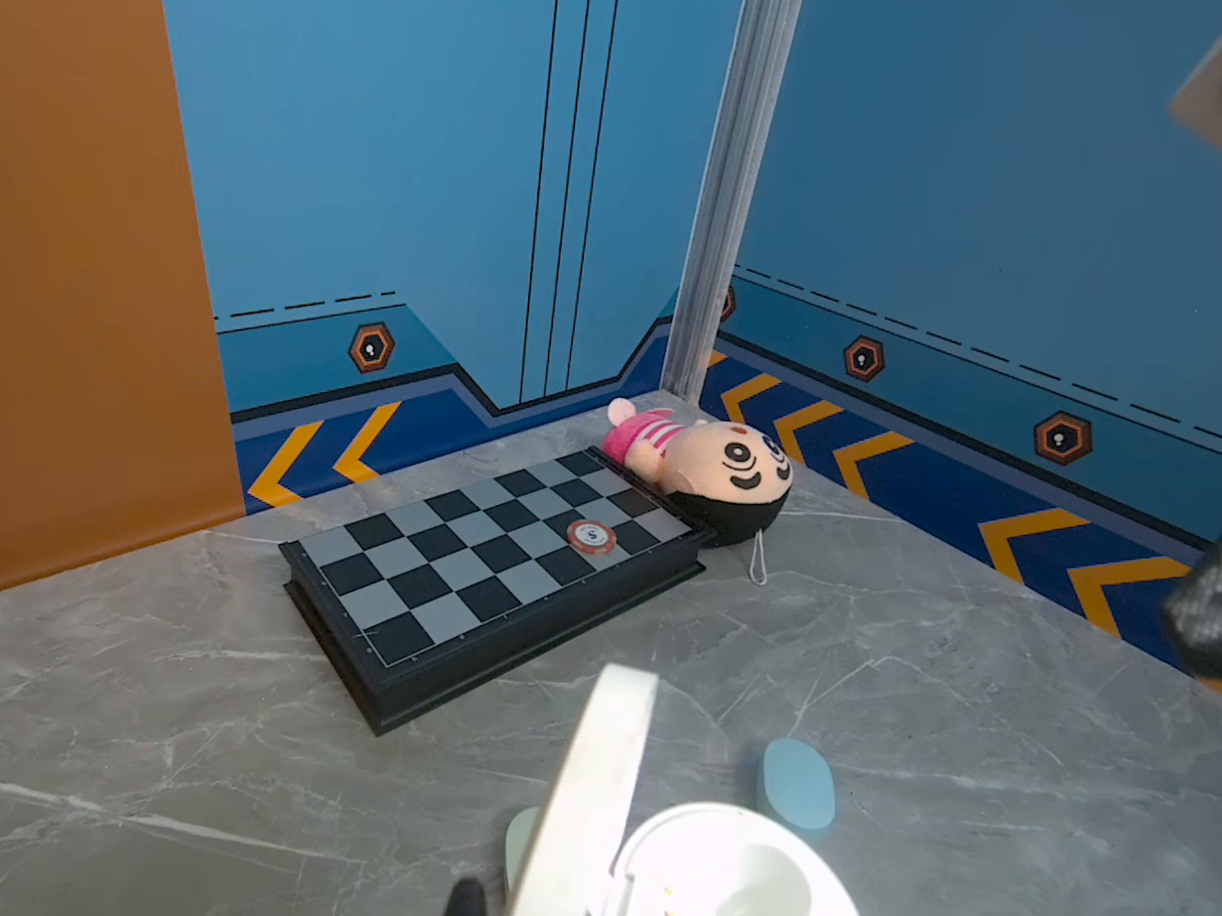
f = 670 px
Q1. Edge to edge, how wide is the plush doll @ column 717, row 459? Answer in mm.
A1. Roughly 79 millimetres.

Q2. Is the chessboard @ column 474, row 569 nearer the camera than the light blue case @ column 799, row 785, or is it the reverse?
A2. The light blue case.

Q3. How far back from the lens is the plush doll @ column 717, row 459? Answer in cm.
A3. 56.4 centimetres, roughly.

